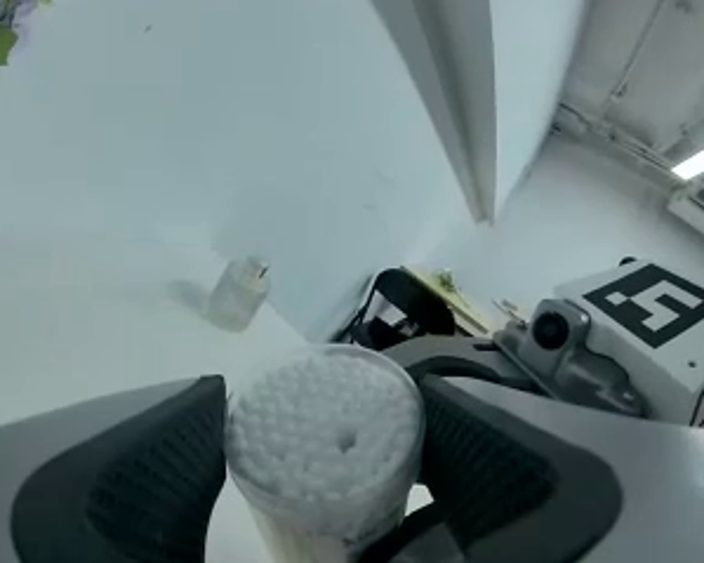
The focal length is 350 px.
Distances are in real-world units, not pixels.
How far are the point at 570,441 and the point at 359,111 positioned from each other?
31.85 inches

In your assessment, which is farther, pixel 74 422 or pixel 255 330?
pixel 255 330

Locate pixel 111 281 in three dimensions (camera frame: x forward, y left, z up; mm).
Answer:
(381, 288, -11)

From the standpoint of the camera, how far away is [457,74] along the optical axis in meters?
1.006

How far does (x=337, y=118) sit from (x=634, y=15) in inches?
113.68

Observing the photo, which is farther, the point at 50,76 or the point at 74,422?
the point at 50,76

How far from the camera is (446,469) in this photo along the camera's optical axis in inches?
3.49

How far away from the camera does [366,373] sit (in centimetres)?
10.3

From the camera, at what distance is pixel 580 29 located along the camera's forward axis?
197.8cm

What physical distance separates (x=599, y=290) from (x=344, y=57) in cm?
62.2

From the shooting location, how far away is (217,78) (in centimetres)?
41.8

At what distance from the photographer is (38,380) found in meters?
0.229

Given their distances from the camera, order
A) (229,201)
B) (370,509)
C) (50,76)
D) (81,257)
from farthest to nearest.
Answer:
(229,201), (81,257), (50,76), (370,509)

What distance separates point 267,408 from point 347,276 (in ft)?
4.367

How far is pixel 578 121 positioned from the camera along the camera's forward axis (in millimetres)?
3692

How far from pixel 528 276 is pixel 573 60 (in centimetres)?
261.8

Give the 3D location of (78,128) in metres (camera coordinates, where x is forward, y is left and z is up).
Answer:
(0.311, 0.311, 0.161)

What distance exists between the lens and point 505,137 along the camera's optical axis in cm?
154.9

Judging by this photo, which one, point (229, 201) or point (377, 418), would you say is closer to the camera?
point (377, 418)

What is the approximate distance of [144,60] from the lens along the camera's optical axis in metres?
0.320

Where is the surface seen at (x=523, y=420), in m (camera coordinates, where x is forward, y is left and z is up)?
(0.072, -0.036, -0.030)

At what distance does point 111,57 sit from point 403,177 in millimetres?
1080

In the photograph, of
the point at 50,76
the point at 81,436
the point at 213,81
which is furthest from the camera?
the point at 213,81
